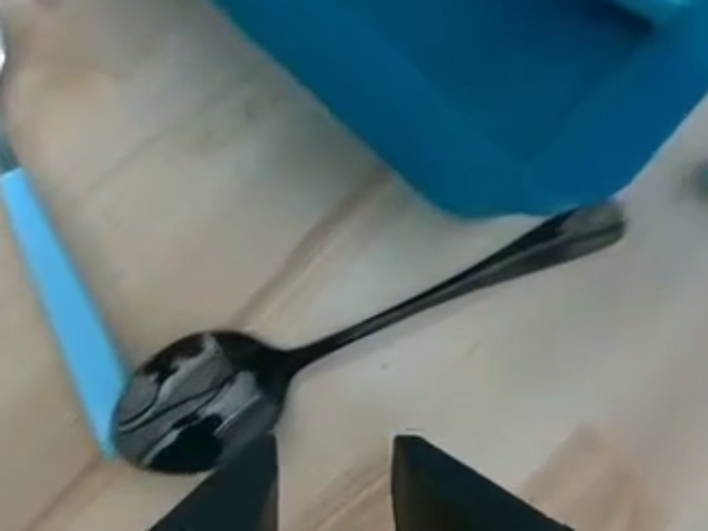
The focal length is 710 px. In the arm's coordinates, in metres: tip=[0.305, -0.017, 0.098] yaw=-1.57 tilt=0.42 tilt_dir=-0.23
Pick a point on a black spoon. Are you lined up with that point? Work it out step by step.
Black spoon: at (202, 403)
Where the gripper would land: (276, 425)
Offset right in the image: about -0.021 m
Offset up in the image: about 0.007 m
Image right, in the arm's axes = (cos(yaw), sin(yaw)) = (cos(-1.57), sin(-1.57)) = (0.001, -1.000)
Image up, in the arm's axes = (-sin(yaw), cos(yaw)) = (1.000, 0.001)
Move = offset right * image right + offset up * image up = -0.021 * (0.001, -1.000) + 0.007 * (1.000, 0.001) = (0.007, 0.021) m
Target = tip + move = (0.305, -0.017) + (0.007, 0.021) = (0.312, 0.004) m
Length of the move = sqrt(0.007^2 + 0.021^2) = 0.022 m
Lined up (within 0.02 m)? 0.022 >= 0.02, so no
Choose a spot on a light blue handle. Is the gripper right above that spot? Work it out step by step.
Light blue handle: at (71, 309)
Where the gripper would land: (276, 425)
Offset right in the image: about -0.059 m
Offset up in the image: about 0.034 m
Image right, in the arm's axes = (cos(yaw), sin(yaw)) = (cos(-1.57), sin(-1.57)) = (0.001, -1.000)
Image up, in the arm's axes = (-sin(yaw), cos(yaw)) = (1.000, 0.001)
Move = offset right * image right + offset up * image up = -0.059 * (0.001, -1.000) + 0.034 * (1.000, 0.001) = (0.034, 0.059) m
Target = tip + move = (0.305, -0.017) + (0.034, 0.059) = (0.339, 0.042) m
Length of the move = sqrt(0.034^2 + 0.059^2) = 0.068 m
Lined up (within 0.02 m)? 0.068 >= 0.02, so no
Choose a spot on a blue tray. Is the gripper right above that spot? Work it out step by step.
Blue tray: at (512, 86)
Where the gripper would land: (276, 425)
Offset right in the image: about 0.076 m
Offset up in the image: about 0.106 m
Image right, in the arm's axes = (cos(yaw), sin(yaw)) = (cos(-1.57), sin(-1.57)) = (0.001, -1.000)
Image up, in the arm's axes = (-sin(yaw), cos(yaw)) = (1.000, 0.001)
Move = offset right * image right + offset up * image up = 0.076 * (0.001, -1.000) + 0.106 * (1.000, 0.001) = (0.106, -0.076) m
Target = tip + move = (0.305, -0.017) + (0.106, -0.076) = (0.411, -0.093) m
Length of the move = sqrt(0.106^2 + (-0.076)^2) = 0.130 m
Lined up (within 0.02 m)? 0.130 >= 0.02, so no
